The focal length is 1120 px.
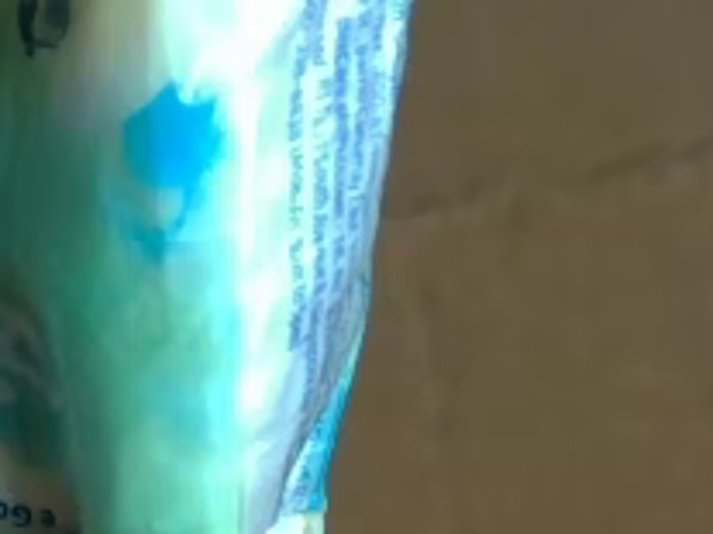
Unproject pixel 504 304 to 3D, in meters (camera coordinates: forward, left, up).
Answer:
(0.215, -0.026, -0.007)

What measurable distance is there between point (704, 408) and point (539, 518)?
4.0cm

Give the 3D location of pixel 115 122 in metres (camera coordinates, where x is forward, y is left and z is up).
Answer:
(0.065, 0.014, 0.009)

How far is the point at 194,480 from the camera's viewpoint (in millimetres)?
74

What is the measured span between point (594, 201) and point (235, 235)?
142 mm

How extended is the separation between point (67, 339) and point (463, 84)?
139 millimetres

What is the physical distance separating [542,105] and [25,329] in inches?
5.43

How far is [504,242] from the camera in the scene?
0.21 meters

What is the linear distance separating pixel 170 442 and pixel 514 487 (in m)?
0.17

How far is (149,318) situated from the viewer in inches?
2.76

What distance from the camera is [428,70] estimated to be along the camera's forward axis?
7.91 inches

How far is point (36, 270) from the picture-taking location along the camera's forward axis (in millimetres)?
72

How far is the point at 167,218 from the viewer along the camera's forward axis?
0.222ft

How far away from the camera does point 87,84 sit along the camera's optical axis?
0.06 metres

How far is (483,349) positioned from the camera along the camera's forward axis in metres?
0.22

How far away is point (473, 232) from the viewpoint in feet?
0.69

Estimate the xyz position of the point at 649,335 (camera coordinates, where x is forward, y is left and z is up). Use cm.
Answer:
(21.1, -5.1, -1.2)
